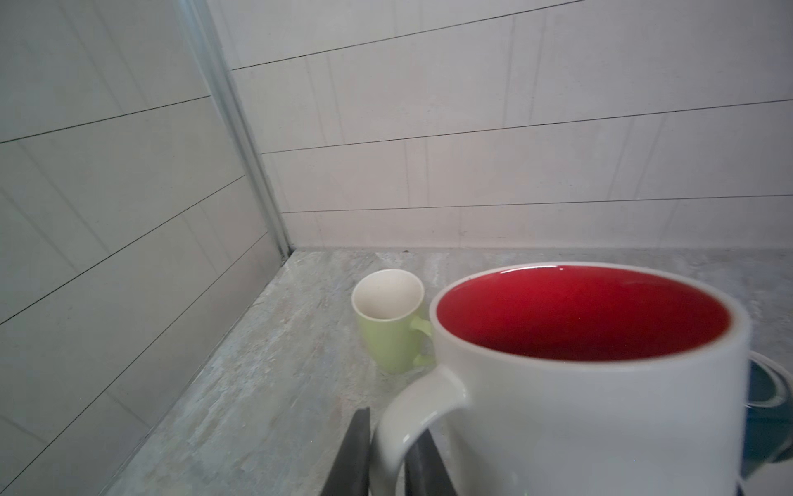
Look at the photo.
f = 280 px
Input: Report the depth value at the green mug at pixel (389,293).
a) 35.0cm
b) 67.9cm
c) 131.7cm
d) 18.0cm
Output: a
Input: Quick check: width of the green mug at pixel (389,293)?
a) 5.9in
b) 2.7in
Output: b
